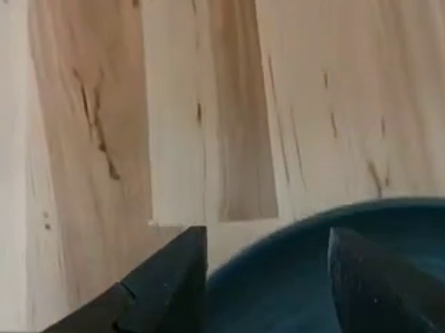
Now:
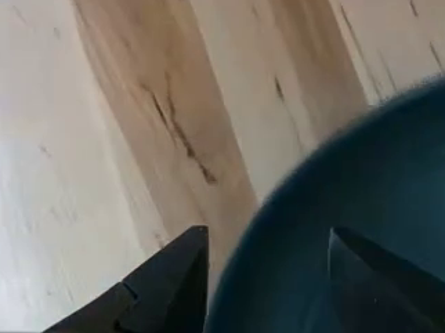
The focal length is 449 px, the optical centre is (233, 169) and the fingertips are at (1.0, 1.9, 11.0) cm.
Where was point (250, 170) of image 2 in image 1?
[154, 181]
